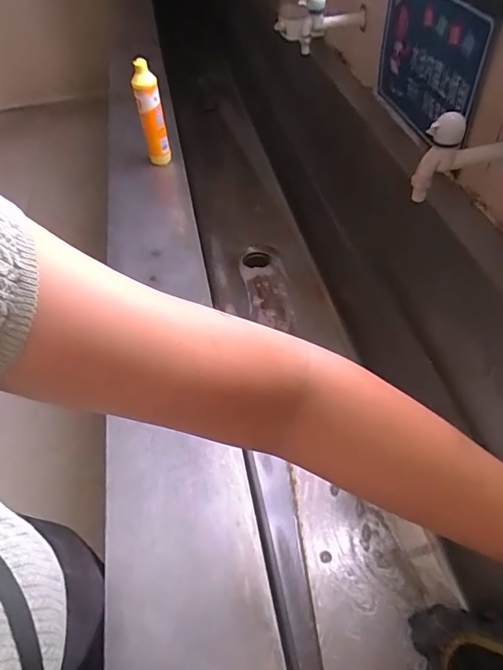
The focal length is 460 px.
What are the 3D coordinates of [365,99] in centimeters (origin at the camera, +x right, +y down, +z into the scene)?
(21.4, -44.1, 86.7)

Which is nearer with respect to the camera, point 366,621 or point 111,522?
point 111,522

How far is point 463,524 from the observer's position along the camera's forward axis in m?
0.305

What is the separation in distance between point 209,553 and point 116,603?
4.84 inches

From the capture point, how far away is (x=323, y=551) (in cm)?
78.6

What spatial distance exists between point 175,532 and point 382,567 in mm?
371

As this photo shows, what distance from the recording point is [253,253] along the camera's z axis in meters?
1.282

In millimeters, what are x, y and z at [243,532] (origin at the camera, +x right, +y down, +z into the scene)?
(-11, 259, 608)

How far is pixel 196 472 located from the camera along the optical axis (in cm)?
65.8

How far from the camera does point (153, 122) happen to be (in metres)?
1.114

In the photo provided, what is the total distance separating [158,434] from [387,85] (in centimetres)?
68.4

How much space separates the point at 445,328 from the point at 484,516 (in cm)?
55.3

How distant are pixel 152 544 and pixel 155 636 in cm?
10.4

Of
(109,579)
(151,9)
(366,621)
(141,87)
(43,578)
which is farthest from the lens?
(151,9)

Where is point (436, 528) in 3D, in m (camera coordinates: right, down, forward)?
(0.128, 0.133, 0.319)

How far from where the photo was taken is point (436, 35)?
63.9 cm

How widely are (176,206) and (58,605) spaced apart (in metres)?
1.036

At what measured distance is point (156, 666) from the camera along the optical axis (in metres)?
0.518

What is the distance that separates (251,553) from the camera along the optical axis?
591mm

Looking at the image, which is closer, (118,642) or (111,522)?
(118,642)

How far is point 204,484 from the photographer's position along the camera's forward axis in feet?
2.128

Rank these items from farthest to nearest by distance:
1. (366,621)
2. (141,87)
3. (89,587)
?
(141,87)
(366,621)
(89,587)

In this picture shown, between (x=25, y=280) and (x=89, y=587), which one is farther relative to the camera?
(x=89, y=587)
